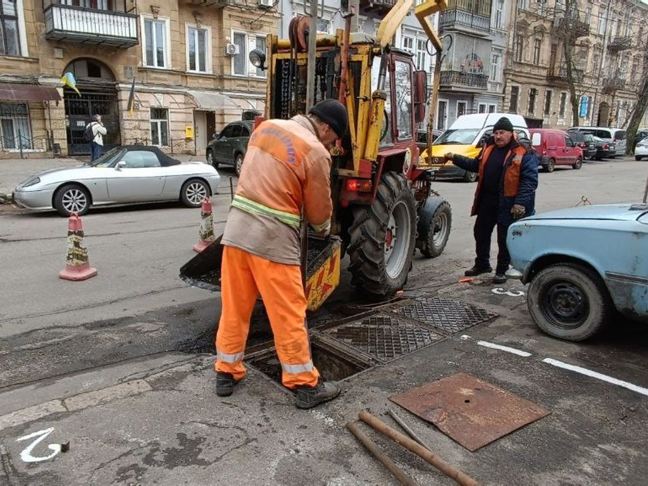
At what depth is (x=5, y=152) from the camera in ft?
61.0

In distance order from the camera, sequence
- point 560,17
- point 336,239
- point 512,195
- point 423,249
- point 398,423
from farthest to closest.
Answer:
point 560,17 → point 423,249 → point 512,195 → point 336,239 → point 398,423

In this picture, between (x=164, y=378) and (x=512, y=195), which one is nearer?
(x=164, y=378)

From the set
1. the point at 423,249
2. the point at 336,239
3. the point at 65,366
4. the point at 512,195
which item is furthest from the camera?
the point at 423,249

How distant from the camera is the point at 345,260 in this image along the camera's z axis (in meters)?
6.98

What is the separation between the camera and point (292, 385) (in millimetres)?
3355

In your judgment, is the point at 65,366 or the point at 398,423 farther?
the point at 65,366

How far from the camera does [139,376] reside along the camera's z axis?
368cm

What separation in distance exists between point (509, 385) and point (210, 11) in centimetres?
2340

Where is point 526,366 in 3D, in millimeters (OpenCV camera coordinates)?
(1567, 962, 4000)

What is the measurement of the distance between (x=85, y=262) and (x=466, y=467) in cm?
508

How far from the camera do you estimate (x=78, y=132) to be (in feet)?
67.7

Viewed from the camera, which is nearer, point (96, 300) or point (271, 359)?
point (271, 359)

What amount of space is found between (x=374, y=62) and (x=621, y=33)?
51.7 metres

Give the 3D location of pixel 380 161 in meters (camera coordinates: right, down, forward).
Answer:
(0.56, -0.82, 5.10)

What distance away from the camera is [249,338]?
4.50 metres

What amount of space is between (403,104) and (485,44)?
33525mm

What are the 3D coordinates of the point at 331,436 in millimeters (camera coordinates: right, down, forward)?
(45, 1152, 3002)

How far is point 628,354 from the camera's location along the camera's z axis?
424 cm

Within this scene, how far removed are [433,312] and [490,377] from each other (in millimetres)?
1403

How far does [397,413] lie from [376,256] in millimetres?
2023

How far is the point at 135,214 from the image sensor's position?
33.8 ft

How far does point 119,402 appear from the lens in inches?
129
